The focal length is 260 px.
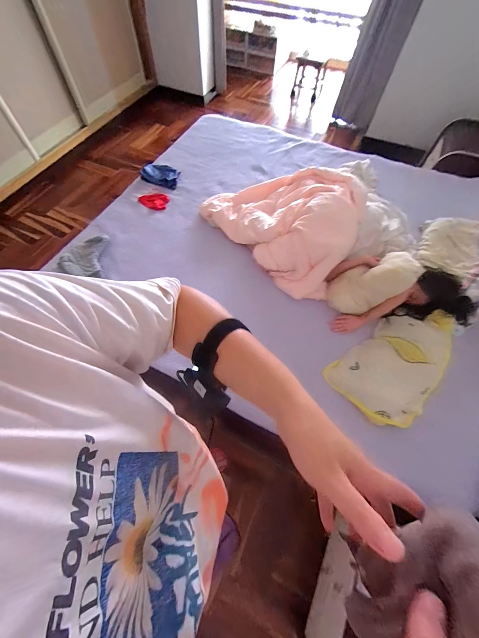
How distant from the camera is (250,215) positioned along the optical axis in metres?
1.32

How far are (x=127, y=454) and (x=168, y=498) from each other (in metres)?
0.08

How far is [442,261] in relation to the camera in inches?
50.14

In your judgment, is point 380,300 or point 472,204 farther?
point 472,204

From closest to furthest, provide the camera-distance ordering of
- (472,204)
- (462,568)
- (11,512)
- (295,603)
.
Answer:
(11,512) < (462,568) < (295,603) < (472,204)

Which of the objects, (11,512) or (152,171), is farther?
(152,171)

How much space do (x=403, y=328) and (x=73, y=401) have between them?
127.8cm

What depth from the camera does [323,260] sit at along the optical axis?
1096 mm

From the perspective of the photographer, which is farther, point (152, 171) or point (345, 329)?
point (152, 171)

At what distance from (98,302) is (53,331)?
5.4 centimetres

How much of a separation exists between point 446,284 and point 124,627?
1417 millimetres

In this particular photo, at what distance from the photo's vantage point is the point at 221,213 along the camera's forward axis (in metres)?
1.39

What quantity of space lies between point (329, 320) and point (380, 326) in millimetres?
205

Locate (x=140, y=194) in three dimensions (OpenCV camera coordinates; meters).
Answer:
(-0.610, -0.769, 1.558)

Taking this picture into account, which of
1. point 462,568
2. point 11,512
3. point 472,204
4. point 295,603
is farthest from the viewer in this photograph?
point 472,204

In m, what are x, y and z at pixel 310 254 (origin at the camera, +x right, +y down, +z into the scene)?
(0.294, -0.276, 1.115)

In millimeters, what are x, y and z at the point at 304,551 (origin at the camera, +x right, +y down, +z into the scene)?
(282, 1036, 1206)

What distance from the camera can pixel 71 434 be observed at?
0.20 metres

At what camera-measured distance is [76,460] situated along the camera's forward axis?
194 millimetres

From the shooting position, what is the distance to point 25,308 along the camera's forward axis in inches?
7.48

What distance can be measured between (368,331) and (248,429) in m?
0.70

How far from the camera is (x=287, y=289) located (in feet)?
4.13

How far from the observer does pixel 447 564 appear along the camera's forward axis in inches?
7.11
